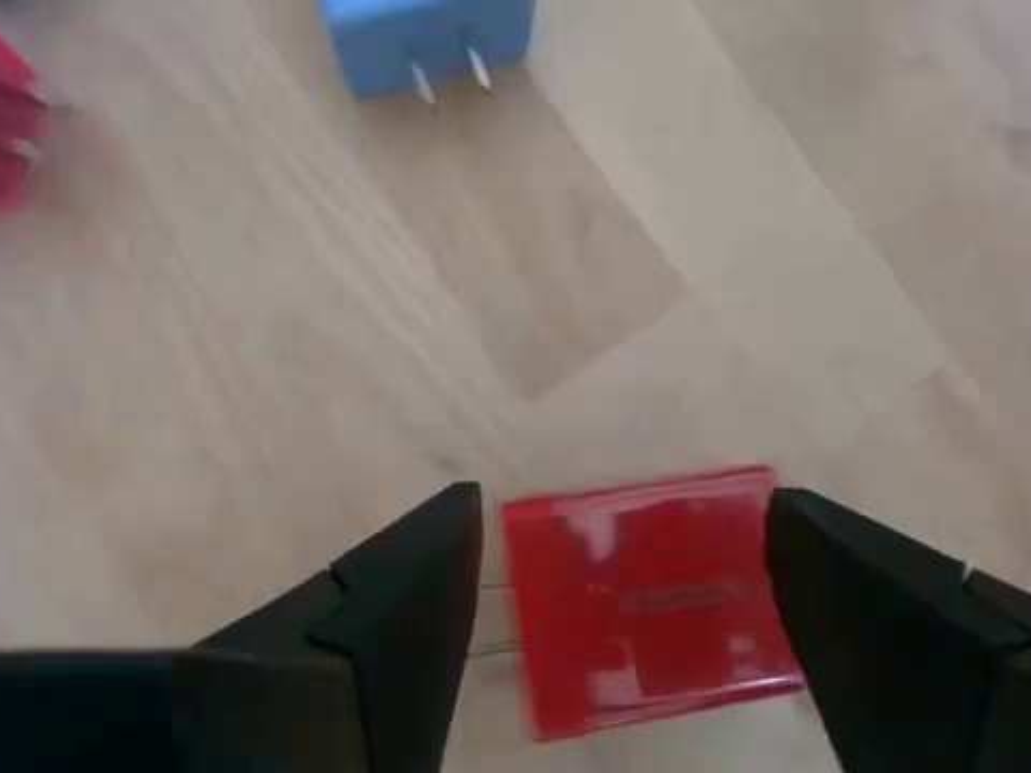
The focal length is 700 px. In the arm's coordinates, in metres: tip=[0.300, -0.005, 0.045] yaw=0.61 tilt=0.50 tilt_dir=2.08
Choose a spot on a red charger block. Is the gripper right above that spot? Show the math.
Red charger block: at (647, 615)
Spot straight below the gripper: (593, 500)
Gap right in the image ≈ 0.011 m
Gap up in the image ≈ -0.023 m
Image right, in the arm's axes = (cos(yaw), sin(yaw)) = (cos(0.61), sin(0.61)) = (0.820, 0.573)
Image up, in the arm's axes = (-sin(yaw), cos(yaw)) = (-0.573, 0.820)
Move = gap right × image right + gap up × image up = 0.011 × (0.820, 0.573) + (-0.023) × (-0.573, 0.820) = (0.022, -0.013) m
Target = tip + move = (0.300, -0.005) + (0.022, -0.013) = (0.322, -0.018) m
Length of the move = √(0.022² + (-0.013)²) = 0.026 m
Lined up (within 0.02 m)? 0.026 ≥ 0.02, so no
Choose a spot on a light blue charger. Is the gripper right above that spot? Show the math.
Light blue charger: at (409, 44)
Spot straight below the gripper: (593, 500)
Gap right in the image ≈ -0.041 m
Gap up in the image ≈ 0.099 m
Image right, in the arm's axes = (cos(yaw), sin(yaw)) = (cos(0.61), sin(0.61)) = (0.820, 0.573)
Image up, in the arm's axes = (-sin(yaw), cos(yaw)) = (-0.573, 0.820)
Move = gap right × image right + gap up × image up = -0.041 × (0.820, 0.573) + 0.099 × (-0.573, 0.820) = (-0.090, 0.058) m
Target = tip + move = (0.300, -0.005) + (-0.090, 0.058) = (0.210, 0.053) m
Length of the move = √((-0.090)² + 0.058²) = 0.107 m
Lined up (within 0.02 m)? 0.107 ≥ 0.02, so no
